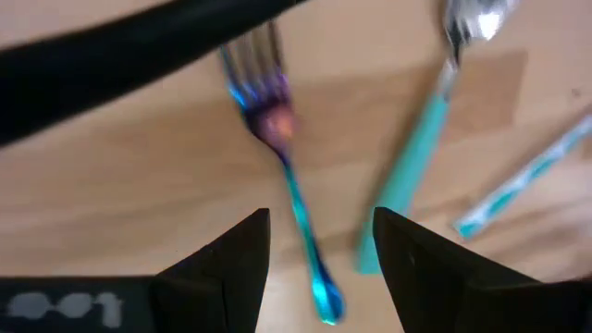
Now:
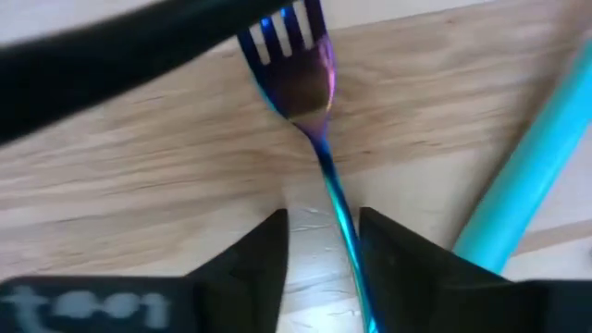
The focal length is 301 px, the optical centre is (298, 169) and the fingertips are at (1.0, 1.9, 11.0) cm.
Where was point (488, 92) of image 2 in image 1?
[380, 124]
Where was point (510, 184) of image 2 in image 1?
[394, 178]
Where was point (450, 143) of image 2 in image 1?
[358, 154]
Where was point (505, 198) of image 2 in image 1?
[392, 187]
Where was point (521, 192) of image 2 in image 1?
[400, 183]
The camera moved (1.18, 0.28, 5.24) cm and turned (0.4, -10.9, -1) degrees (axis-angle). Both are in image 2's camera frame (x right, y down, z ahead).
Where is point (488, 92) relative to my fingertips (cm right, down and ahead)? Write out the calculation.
Same point in image 1: (380, 124)
Lens distortion: small
Without the rotation = (380, 124) rotated by (-0.4, 10.9, 1) degrees = (446, 125)
Disparity in x = 446 − 488 = -42 px
Pixels from centre = 446 − 298 = 148 px
Depth = (focal length × move right − pixels from centre × move ahead) / disparity = (301 × 1.18 − 148 × 5.24) / (-42) = (355.18 − 775.52) / (-42) = -420.34 / (-42) = 10.0 cm
Right of the camera = (x − centre x) × depth / focal length = (488 − 298) × 10.0 / 301 = 6.3 cm
Down from the camera = (y − centre y) × depth / focal length = (92 − 169) × 10.0 / 301 = -2.6 cm
From the fingertips = (right, down, depth) − fingertips = (6.3, -2.6, 10.0) − (1.0, 1.9, 11.0) = (5.3, -4.5, -1.0) cm
Between the fingers? no
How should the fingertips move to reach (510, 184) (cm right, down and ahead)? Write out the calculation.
Same point in image 1: (394, 178)
Lens distortion: small
Without the rotation = (394, 178) rotated by (-0.4, 10.9, 1) degrees = (462, 183)
Disparity in x = 462 − 510 = -48 px
Pixels from centre = 462 − 298 = 164 px
Depth = (focal length × move right − pixels from centre × move ahead) / disparity = (301 × 1.18 − 164 × 5.24) / (-48) = (355.18 − 859.36) / (-48) = -504.18 / (-48) = 10.5 cm
Right of the camera = (x − centre x) × depth / focal length = (510 − 298) × 10.5 / 301 = 7.4 cm
Down from the camera = (y − centre y) × depth / focal length = (184 − 169) × 10.5 / 301 = 0.5 cm
From the fingertips = (right, down, depth) − fingertips = (7.4, 0.5, 10.5) − (1.0, 1.9, 11.0) = (6.4, -1.4, -0.5) cm
Between the fingers? no
